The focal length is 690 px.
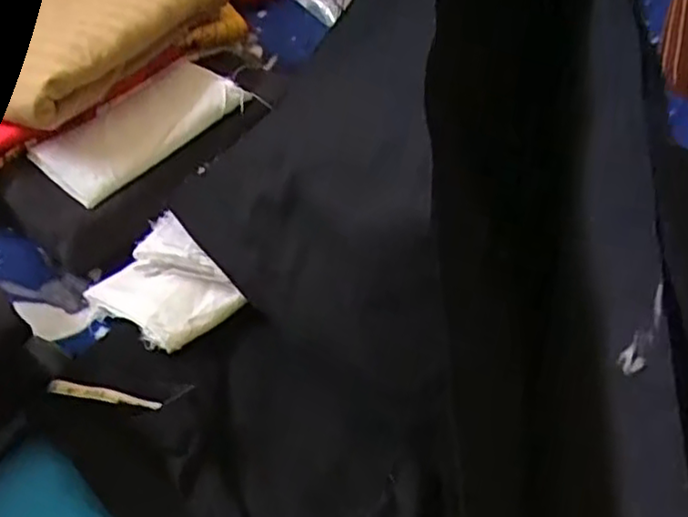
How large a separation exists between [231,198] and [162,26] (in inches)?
10.54

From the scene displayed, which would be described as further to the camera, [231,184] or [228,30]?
[228,30]

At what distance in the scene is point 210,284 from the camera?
52.0 cm

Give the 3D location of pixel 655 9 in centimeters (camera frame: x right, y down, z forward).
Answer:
(37.4, -29.8, 82.9)

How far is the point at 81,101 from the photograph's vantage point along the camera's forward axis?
0.615 m

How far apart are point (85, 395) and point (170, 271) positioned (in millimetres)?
122

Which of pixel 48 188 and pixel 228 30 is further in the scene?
pixel 228 30

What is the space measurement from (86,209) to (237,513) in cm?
30.9

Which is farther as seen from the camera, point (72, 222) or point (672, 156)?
point (672, 156)

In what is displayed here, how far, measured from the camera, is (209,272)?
1.701ft

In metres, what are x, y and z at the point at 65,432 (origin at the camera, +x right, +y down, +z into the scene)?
(-0.176, 0.111, 0.439)

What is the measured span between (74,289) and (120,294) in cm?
8.5

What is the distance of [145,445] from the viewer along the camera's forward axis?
1.420 ft

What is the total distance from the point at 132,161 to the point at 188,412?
270 mm

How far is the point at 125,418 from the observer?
43.9cm

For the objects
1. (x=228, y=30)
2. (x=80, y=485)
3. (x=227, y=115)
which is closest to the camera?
(x=80, y=485)

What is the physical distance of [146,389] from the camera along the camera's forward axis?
1.513ft

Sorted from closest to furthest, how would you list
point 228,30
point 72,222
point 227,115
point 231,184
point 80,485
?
point 80,485 → point 231,184 → point 72,222 → point 227,115 → point 228,30

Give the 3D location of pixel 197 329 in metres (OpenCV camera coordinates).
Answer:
(-0.106, 0.051, 0.497)

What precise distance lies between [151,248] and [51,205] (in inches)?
5.24

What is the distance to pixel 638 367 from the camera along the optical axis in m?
0.133

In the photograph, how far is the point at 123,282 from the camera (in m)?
0.542

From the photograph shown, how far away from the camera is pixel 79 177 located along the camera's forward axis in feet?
1.979
